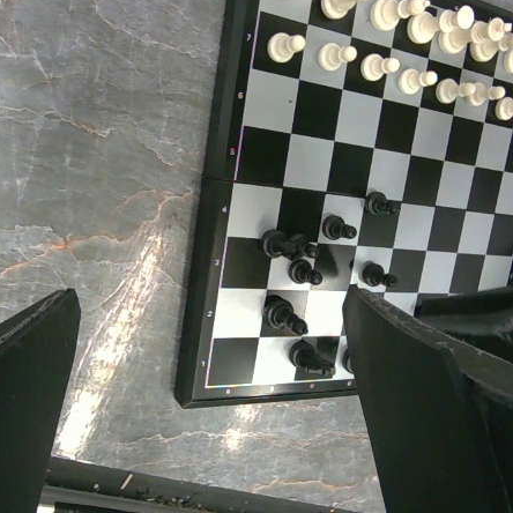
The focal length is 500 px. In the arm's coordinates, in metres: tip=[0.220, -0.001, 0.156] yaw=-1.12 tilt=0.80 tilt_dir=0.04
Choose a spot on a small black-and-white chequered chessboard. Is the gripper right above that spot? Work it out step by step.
Small black-and-white chequered chessboard: pixel (314, 164)
Going straight down, the gripper lands at: (112, 229)
Gap right in the picture ~ 0.123 m
Gap up in the picture ~ 0.036 m
Picture right, in the arm's axes = (cos(yaw), sin(yaw)) = (cos(-1.12), sin(-1.12)) = (0.436, -0.900)
Picture up, in the arm's axes = (-sin(yaw), cos(yaw)) = (0.900, 0.436)
Move = gap right * picture right + gap up * picture up = 0.123 * (0.436, -0.900) + 0.036 * (0.900, 0.436) = (0.086, -0.095) m
Goal = tip + move = (0.220, -0.001) + (0.086, -0.095) = (0.306, -0.096) m
Distance to move = sqrt(0.086**2 + (-0.095)**2) = 0.128 m
Lined up (within 0.02 m)? 0.128 >= 0.02, so no
